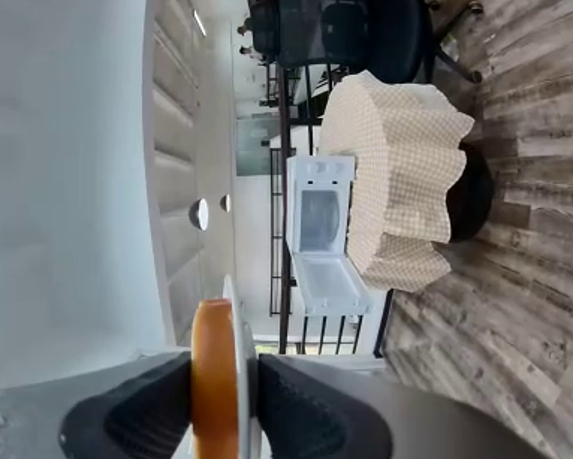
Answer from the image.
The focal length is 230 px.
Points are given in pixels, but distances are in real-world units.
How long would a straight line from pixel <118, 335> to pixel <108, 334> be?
0.15 m
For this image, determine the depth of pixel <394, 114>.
0.71 m
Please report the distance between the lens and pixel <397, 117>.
0.70 m
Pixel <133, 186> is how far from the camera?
1.64 m
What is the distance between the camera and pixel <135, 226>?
1.70 m
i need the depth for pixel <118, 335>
1.85 m
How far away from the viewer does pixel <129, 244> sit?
1.72 m
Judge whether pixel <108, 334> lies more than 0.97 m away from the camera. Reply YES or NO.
YES
